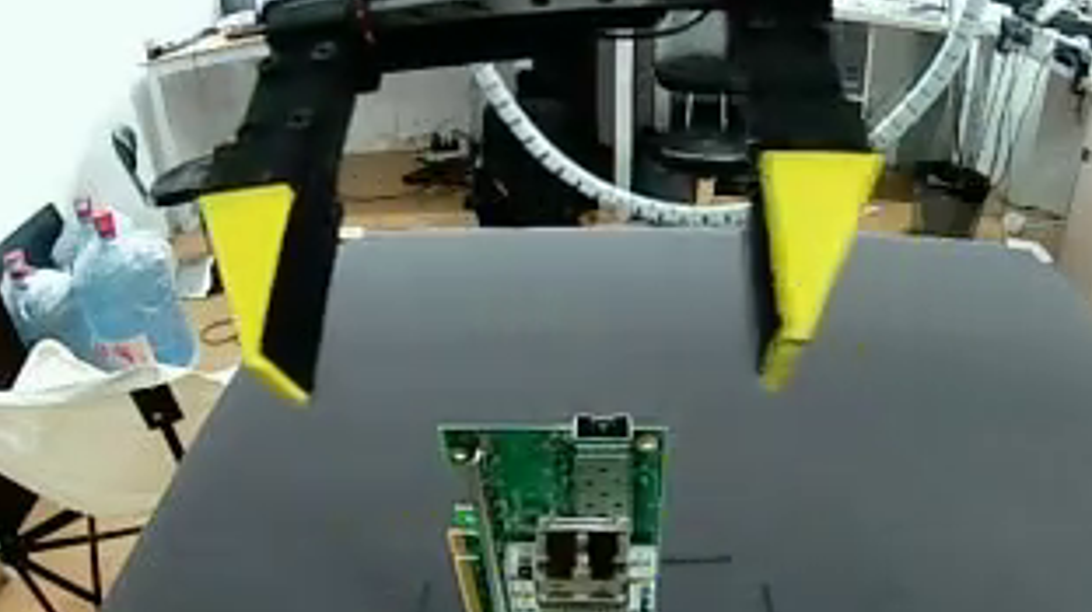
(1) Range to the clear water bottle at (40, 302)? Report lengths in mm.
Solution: 1403 mm.
